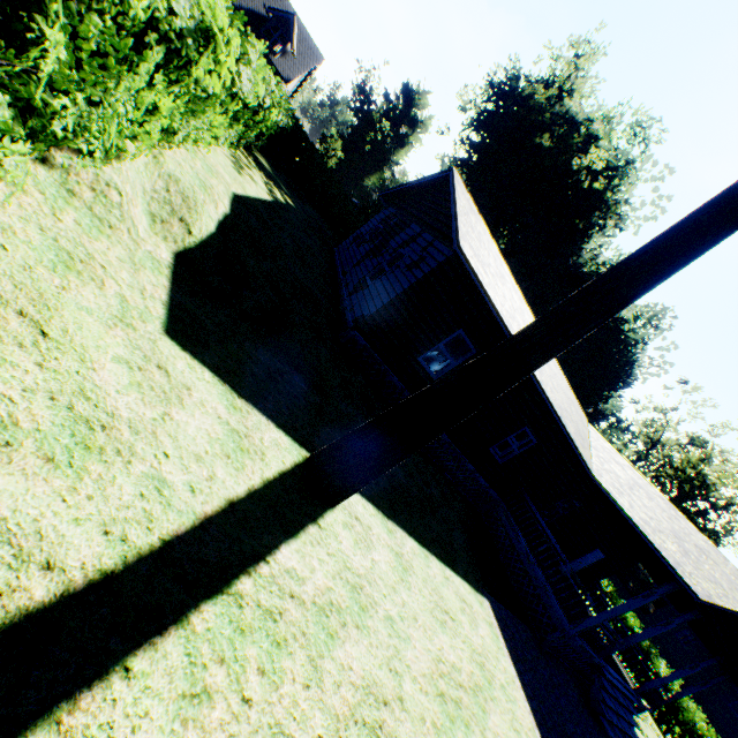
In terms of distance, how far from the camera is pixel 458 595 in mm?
8234

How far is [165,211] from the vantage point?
6.59 m

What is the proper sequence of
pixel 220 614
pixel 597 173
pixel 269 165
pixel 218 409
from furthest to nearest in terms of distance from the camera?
pixel 597 173 > pixel 269 165 > pixel 218 409 > pixel 220 614

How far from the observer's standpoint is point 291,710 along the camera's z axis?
3.34 meters

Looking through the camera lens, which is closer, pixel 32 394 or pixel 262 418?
pixel 32 394

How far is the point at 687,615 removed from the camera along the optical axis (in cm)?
1160

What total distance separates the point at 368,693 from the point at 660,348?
54.2 metres

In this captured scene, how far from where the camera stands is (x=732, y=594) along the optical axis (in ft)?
36.2

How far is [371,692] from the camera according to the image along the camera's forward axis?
4.30 metres

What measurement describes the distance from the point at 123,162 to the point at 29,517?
5556 millimetres

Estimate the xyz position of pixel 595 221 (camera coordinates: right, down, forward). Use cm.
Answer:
(2556, -1658, 4162)

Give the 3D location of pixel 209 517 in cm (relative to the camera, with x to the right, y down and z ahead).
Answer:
(-166, 154, 384)

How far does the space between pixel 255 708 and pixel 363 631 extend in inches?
80.2

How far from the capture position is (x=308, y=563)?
15.4ft

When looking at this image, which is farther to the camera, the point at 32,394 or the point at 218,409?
the point at 218,409

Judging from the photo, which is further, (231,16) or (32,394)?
(231,16)

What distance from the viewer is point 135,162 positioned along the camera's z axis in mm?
6074

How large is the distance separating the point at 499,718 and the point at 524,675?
2.81 meters

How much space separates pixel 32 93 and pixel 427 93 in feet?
250

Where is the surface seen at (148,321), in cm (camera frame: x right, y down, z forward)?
(-292, -63, 488)

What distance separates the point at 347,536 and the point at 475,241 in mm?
8768

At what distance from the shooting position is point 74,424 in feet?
10.6

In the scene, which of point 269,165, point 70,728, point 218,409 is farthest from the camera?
point 269,165
